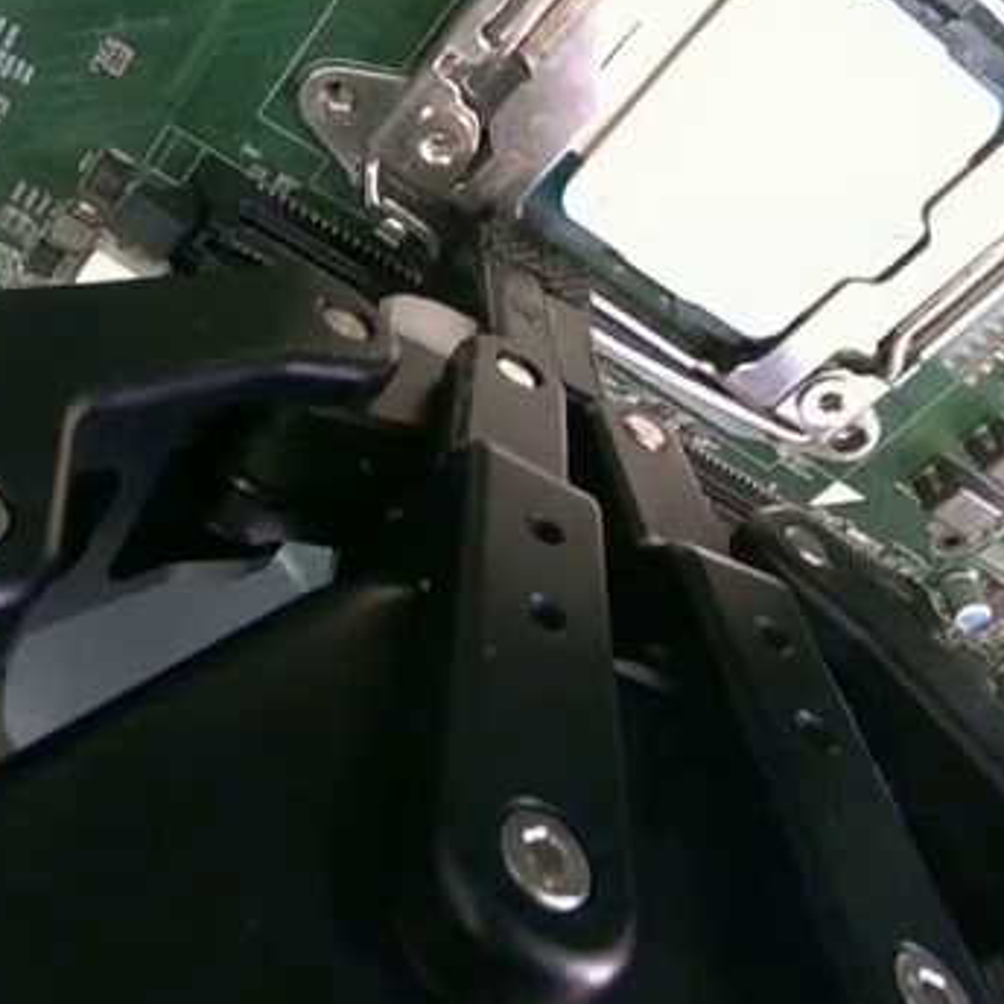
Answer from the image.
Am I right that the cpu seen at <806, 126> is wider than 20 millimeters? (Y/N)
Y.
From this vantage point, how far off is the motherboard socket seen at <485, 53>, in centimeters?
13.9
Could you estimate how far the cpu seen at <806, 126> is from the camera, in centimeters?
14.1
